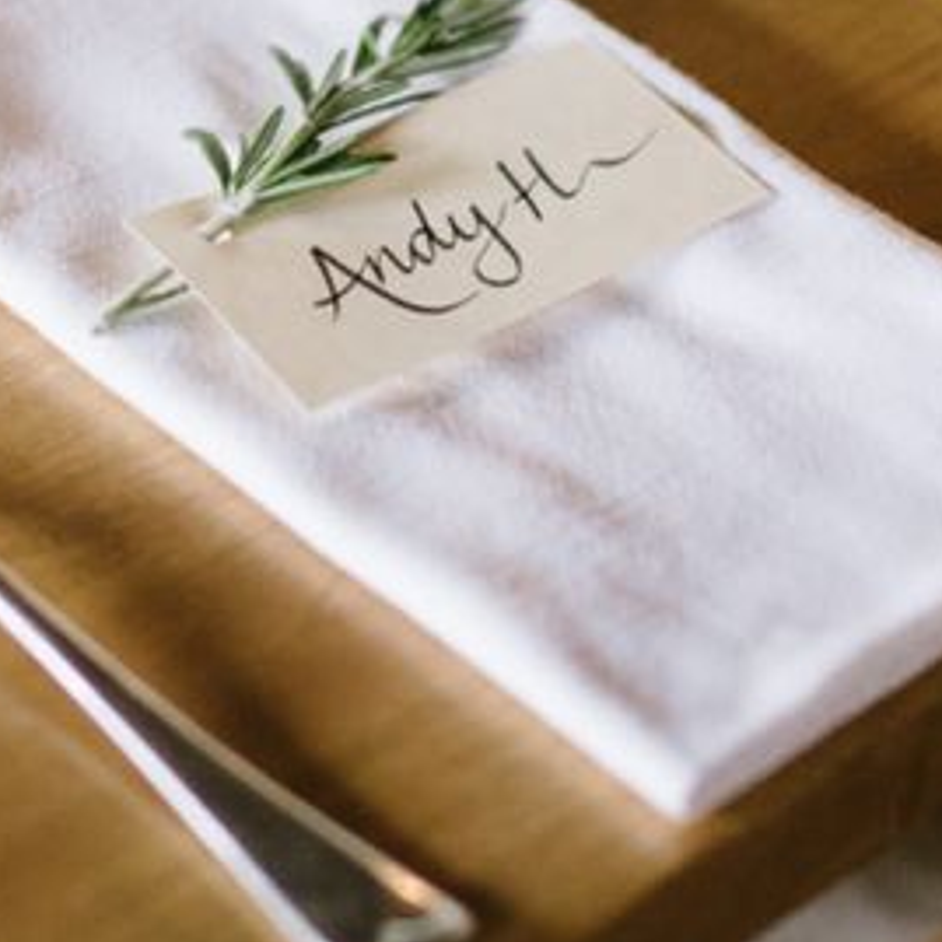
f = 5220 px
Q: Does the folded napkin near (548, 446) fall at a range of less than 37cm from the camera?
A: No
